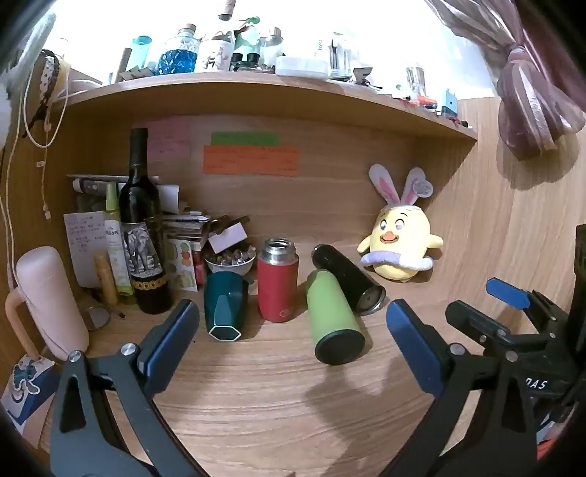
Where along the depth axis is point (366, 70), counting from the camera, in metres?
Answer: 0.226 m
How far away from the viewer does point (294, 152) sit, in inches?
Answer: 18.7 in
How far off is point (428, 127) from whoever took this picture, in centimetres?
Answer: 33.2 cm
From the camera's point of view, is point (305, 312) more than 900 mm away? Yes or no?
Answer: No
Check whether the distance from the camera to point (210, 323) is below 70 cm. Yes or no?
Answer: Yes
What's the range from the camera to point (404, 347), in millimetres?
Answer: 84 mm
